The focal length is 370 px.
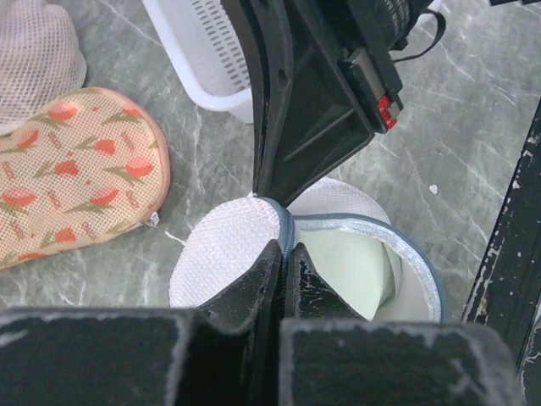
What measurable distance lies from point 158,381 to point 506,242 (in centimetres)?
41.4

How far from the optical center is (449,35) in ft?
1.442

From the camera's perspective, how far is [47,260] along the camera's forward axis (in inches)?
16.68

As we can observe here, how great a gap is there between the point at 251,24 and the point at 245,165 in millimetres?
247

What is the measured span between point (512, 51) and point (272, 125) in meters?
0.403

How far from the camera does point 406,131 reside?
40.9 centimetres

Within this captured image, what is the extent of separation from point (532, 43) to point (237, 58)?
367 mm

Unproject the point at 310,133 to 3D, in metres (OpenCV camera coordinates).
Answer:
(0.023, -0.039, 0.203)

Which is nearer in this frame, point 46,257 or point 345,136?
point 345,136

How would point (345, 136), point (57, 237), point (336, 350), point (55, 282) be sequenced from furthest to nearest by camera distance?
1. point (55, 282)
2. point (57, 237)
3. point (345, 136)
4. point (336, 350)

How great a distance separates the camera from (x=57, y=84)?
439 mm

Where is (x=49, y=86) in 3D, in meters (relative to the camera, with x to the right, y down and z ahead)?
(-0.247, -0.131, 0.433)

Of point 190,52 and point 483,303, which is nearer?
point 483,303

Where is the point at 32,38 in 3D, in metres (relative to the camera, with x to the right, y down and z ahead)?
(-0.253, -0.176, 0.414)

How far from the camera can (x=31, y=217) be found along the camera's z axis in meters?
0.397

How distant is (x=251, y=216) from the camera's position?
193 mm

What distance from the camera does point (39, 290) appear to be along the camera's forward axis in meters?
0.415

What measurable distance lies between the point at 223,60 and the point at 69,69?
0.588 ft

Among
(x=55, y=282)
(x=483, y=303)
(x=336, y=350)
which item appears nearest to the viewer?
(x=336, y=350)

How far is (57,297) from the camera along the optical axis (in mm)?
409

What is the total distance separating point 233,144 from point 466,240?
0.279m

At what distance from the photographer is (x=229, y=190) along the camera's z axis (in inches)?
16.44

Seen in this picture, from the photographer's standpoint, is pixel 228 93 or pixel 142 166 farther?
pixel 228 93
